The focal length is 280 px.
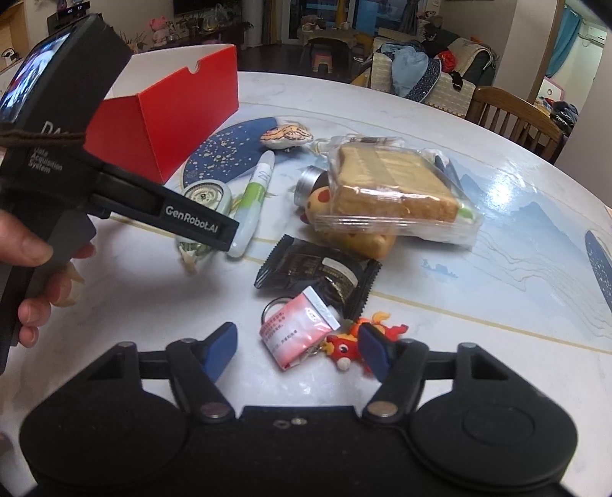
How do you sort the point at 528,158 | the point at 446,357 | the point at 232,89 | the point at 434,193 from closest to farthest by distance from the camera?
the point at 446,357, the point at 434,193, the point at 232,89, the point at 528,158

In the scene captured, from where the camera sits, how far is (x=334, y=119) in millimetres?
386

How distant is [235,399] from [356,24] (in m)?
5.028

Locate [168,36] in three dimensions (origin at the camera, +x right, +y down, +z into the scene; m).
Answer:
(-1.455, -2.480, 2.140)

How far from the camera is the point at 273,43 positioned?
3.660m

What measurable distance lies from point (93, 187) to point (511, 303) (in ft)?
1.060

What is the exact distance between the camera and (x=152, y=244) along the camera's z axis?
0.228 meters

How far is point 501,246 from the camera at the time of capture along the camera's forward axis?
0.255 m

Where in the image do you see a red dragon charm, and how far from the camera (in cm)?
(346, 346), 17.4 cm

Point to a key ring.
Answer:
(294, 332)

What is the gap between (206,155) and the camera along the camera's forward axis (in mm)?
312

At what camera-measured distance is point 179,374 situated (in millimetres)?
70

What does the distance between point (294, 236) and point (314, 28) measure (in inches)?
148.02

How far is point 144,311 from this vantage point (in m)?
0.190

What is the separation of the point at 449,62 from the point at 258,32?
3.503 meters

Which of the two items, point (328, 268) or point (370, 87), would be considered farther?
point (370, 87)

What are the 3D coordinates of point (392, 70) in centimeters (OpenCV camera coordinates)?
(55.3, -115.6, 136.7)

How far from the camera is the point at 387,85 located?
1.512 m

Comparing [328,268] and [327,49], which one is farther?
[327,49]
